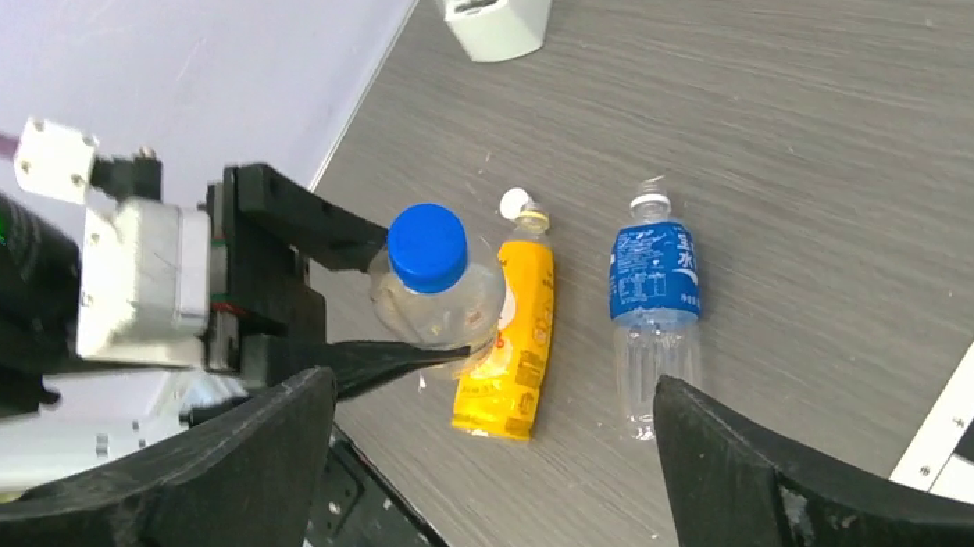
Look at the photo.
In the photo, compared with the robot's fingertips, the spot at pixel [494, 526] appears lower.
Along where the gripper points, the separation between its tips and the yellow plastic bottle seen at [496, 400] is 0.17 metres.
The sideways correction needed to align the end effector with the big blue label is 0.11 metres right.
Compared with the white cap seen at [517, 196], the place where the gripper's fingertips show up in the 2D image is lower.
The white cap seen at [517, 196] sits 0.45 metres from the gripper's fingertips.
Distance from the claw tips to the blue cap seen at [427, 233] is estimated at 0.09 metres.
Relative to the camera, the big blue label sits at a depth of 0.44 metres.
